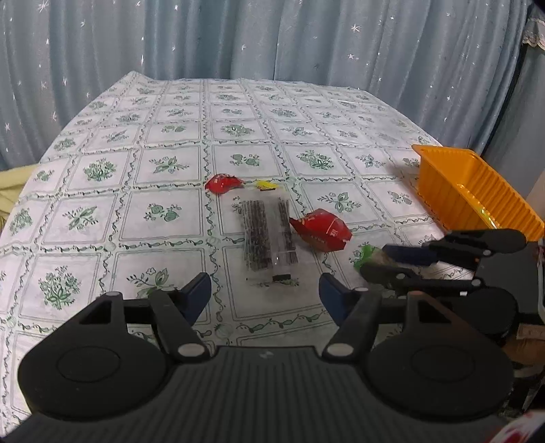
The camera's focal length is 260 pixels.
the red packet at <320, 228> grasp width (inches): 1.7
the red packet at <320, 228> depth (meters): 0.208
